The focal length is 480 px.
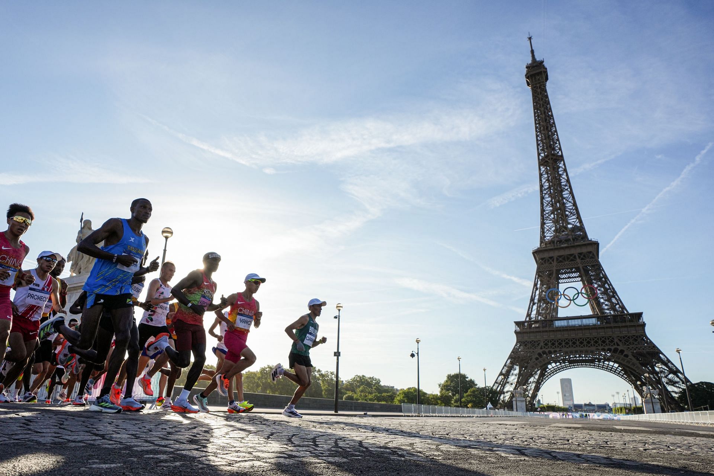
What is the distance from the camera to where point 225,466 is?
251 centimetres

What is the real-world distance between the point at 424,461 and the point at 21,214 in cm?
563

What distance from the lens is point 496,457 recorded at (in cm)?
369

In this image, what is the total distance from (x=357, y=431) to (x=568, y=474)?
3261 mm

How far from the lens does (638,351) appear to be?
46.4 meters

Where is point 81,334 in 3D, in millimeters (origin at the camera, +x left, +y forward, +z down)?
(3051, 5277, 1064)

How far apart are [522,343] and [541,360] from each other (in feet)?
8.54

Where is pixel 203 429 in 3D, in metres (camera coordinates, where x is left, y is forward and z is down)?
(1.40, 4.37, 1.76)

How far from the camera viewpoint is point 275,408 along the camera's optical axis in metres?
21.5

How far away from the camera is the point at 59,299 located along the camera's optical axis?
7691 millimetres

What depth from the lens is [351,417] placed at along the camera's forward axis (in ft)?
48.9

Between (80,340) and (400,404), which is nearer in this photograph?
(80,340)

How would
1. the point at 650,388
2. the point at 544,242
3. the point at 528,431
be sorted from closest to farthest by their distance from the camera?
the point at 528,431 < the point at 650,388 < the point at 544,242

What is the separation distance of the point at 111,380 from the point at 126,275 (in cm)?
129

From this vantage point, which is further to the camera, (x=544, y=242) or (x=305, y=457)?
(x=544, y=242)

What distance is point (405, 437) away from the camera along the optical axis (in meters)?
5.23

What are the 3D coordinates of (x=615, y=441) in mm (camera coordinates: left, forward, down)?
(-3248, 5988, 2552)

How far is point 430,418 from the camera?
1568cm

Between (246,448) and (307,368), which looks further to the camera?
(307,368)

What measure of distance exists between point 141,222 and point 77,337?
5.76ft

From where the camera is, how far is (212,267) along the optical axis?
23.7 ft

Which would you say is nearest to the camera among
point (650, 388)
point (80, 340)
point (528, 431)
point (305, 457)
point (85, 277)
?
point (305, 457)

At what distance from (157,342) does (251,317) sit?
154 centimetres
